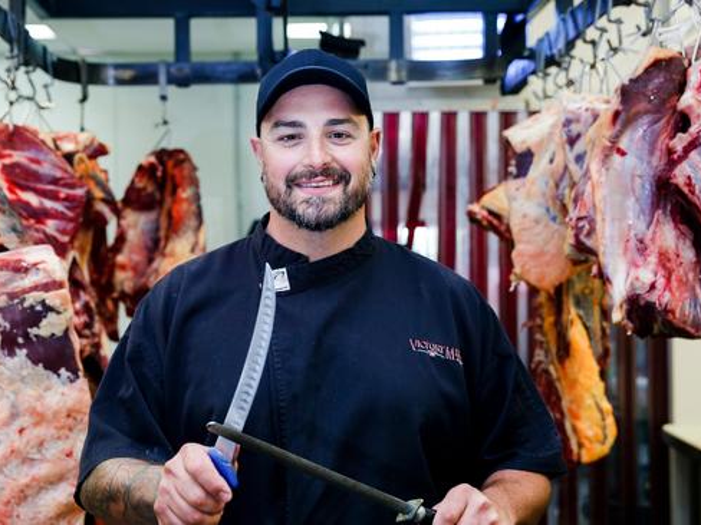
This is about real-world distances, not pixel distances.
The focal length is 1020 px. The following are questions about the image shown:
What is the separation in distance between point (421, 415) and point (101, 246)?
6.92 feet

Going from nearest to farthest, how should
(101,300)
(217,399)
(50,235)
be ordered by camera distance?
1. (217,399)
2. (50,235)
3. (101,300)

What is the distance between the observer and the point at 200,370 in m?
1.99

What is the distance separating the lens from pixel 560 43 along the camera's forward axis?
3.19 m

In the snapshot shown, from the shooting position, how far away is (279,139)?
2065 mm

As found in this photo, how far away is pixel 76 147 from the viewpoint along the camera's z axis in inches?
134

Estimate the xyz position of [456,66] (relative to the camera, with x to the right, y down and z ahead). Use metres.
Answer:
(0.38, -0.70, 3.68)

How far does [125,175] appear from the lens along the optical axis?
15.4 ft

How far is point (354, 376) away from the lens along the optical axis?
197 centimetres

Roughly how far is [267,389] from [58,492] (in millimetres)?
650

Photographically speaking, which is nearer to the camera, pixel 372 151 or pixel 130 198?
pixel 372 151

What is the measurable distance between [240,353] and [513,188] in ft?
4.62

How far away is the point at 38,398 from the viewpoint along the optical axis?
90.8 inches

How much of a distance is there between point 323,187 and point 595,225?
72cm

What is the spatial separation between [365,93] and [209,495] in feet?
3.04

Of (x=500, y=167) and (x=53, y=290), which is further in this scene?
(x=500, y=167)

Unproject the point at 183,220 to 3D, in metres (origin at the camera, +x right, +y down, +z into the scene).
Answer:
(-0.65, -0.16, 3.93)

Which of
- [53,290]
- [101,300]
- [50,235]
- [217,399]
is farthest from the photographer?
[101,300]

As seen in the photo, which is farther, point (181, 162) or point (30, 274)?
point (181, 162)

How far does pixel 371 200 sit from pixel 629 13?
58.0 inches

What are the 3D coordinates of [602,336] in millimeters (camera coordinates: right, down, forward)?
(824, 242, 3372)

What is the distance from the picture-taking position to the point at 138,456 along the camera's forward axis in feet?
6.52

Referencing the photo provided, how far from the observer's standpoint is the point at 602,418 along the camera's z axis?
3.32m
